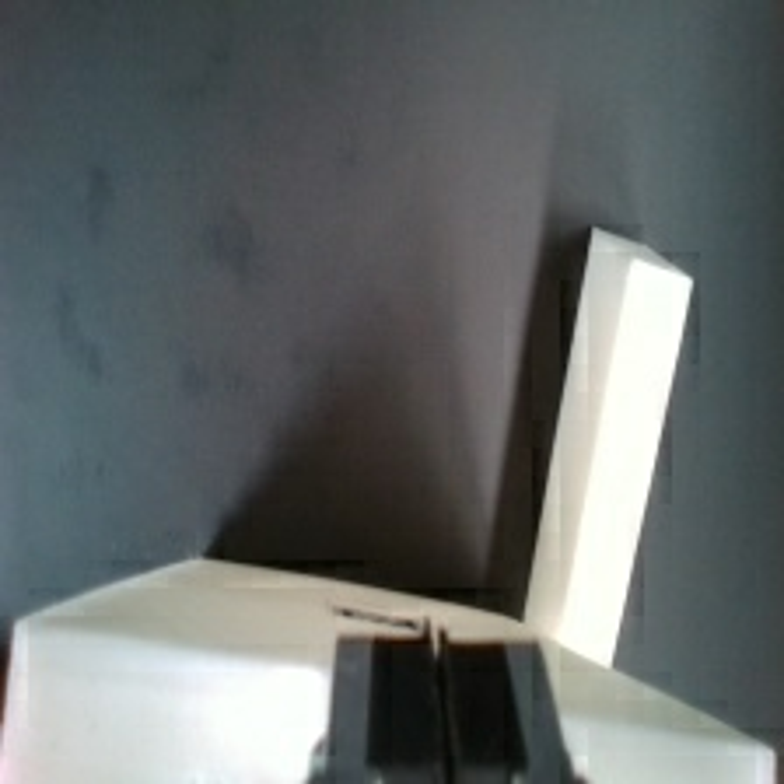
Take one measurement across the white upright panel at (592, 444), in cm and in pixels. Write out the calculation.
Physical size ≈ 3.5 cm
Edges: (555, 438), (655, 456)
Size in the image = √((655 - 555)² + (456 - 438)²) = 102 px
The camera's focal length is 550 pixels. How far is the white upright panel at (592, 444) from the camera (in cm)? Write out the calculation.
Depth = focal length × physical size / size in the image = 550 × 3.5 / 102 = 18.9 cm
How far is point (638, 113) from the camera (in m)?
0.192
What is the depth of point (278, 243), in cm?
19.1
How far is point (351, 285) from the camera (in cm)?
19.5
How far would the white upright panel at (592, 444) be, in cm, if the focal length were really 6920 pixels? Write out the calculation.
Depth = focal length × physical size / size in the image = 6920 × 3.5 / 102 = 237.5 cm
